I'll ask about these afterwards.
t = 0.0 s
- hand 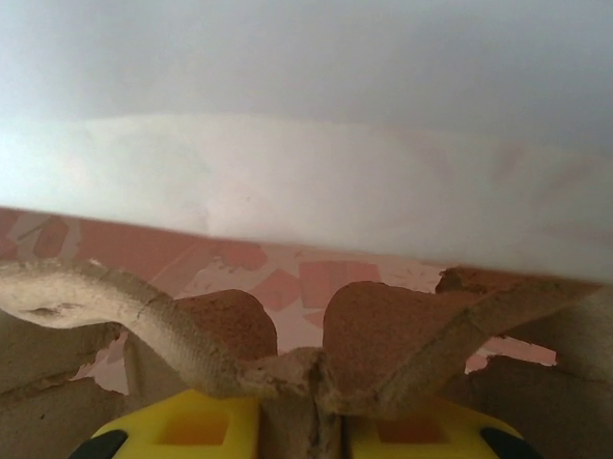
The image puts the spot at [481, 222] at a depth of 0.059 m.
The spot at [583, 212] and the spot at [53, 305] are 0.085 m apart.
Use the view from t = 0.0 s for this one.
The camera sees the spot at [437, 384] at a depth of 0.061 m.
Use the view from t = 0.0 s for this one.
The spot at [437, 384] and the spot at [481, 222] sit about 0.025 m from each other.
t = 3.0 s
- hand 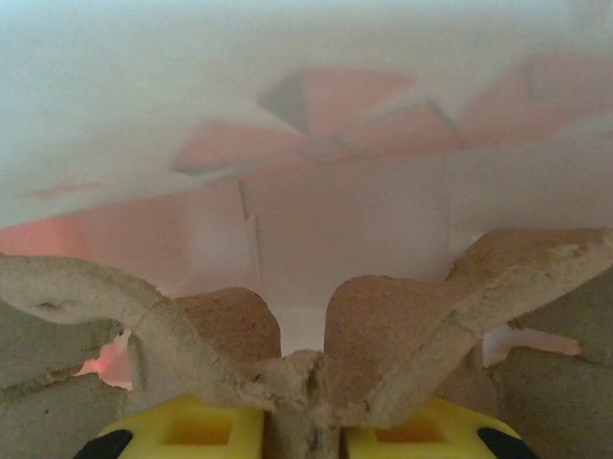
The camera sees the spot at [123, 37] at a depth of 0.114 m.
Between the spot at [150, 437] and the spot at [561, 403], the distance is 0.094 m.
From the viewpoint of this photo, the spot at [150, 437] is 0.060 m away.
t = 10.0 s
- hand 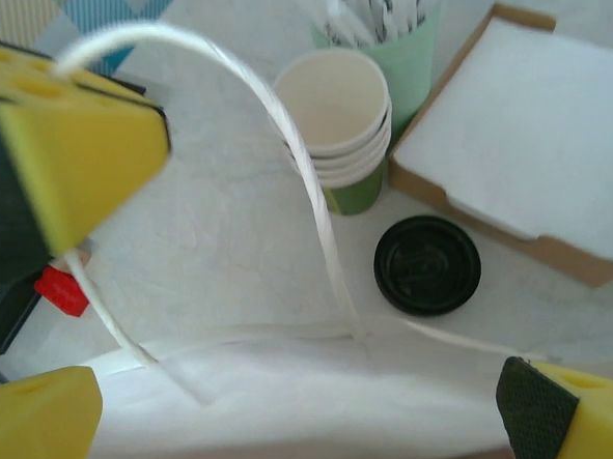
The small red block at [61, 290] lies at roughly 0.445 m from the camera.
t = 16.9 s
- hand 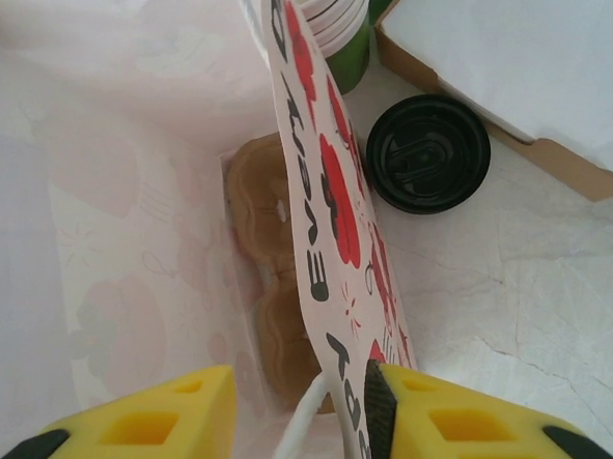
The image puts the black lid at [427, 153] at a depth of 0.319 m.
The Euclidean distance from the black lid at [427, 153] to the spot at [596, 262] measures 0.147 m.
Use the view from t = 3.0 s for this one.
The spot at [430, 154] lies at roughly 0.117 m from the camera.
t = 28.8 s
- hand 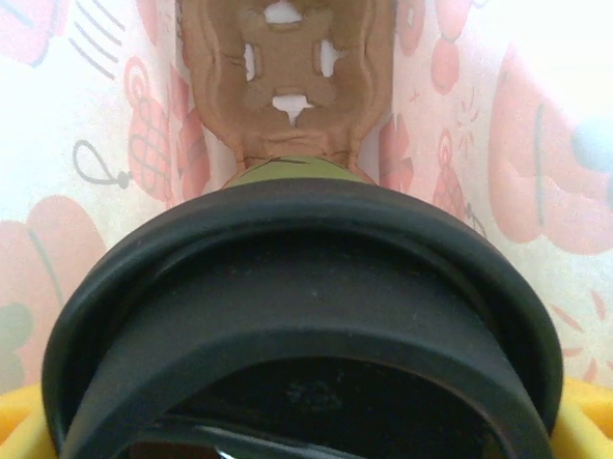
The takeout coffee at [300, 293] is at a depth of 0.050 m.
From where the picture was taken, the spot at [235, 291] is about 0.052 m away.
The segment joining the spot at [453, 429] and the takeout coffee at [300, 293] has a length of 0.034 m.
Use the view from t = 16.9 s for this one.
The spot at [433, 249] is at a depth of 0.335 m.
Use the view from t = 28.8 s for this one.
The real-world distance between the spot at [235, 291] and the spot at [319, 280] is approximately 0.011 m.
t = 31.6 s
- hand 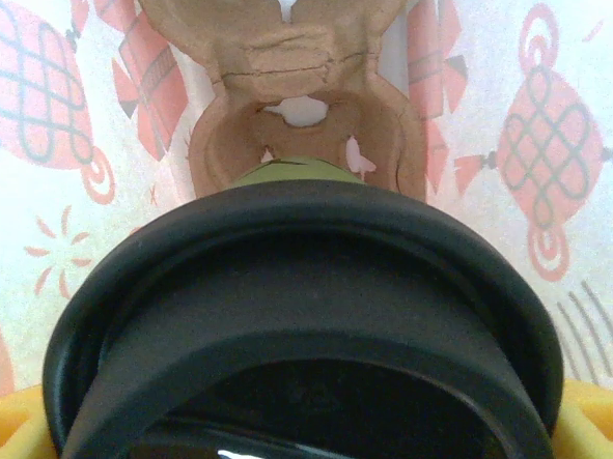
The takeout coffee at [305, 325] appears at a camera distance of 0.048 m.
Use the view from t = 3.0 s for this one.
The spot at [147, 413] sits 0.067 m from the camera.
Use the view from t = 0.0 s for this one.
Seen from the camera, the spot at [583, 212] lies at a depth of 0.057 m.
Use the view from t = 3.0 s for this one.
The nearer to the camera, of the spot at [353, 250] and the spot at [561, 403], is the spot at [561, 403].
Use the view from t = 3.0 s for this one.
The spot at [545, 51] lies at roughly 0.101 m from the camera.
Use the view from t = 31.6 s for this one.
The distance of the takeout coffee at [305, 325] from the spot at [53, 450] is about 0.042 m.
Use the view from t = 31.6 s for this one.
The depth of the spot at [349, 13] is 0.182 m.
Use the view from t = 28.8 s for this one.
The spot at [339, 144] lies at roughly 0.198 m from the camera.
